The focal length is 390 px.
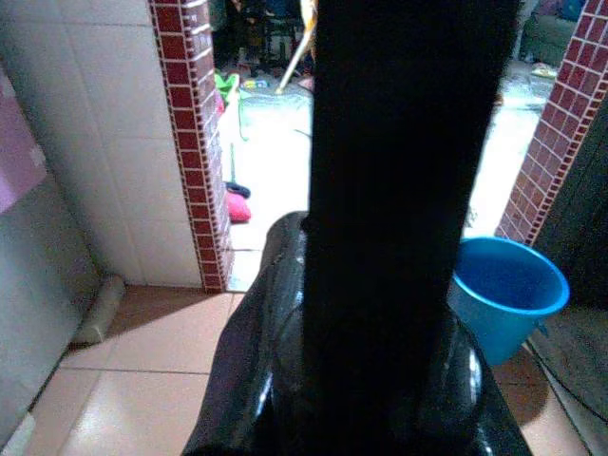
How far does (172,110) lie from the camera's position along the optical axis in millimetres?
851

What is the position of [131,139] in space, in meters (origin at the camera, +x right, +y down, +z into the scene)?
(-0.409, -0.202, 0.904)

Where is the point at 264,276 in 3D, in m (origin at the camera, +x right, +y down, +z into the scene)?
(-0.008, 0.010, 0.075)

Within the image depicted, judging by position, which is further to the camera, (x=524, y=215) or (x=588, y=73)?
(x=524, y=215)

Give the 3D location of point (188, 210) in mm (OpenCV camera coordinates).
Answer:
(-307, -40, 1008)

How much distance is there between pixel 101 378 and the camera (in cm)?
94.0

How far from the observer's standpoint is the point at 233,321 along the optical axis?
70 millimetres

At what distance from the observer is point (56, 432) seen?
84.1 cm

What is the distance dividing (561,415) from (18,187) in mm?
1275

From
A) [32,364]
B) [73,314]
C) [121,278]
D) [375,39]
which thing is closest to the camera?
[375,39]

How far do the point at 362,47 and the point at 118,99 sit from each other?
940mm

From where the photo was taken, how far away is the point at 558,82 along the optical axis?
37.81 inches

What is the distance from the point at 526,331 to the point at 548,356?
0.715 ft

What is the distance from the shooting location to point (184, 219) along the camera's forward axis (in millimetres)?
1030

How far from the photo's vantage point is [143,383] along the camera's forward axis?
935 millimetres

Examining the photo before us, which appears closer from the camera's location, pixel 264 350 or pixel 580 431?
pixel 264 350

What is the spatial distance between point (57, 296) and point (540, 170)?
1.217m

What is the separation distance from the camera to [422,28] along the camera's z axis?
0.048 metres

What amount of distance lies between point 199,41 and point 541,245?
3.297ft

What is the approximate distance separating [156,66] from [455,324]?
0.879 metres

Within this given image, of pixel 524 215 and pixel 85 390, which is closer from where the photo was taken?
pixel 85 390

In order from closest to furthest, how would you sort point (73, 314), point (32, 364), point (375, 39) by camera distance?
point (375, 39)
point (32, 364)
point (73, 314)

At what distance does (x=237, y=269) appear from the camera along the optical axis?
125.6cm
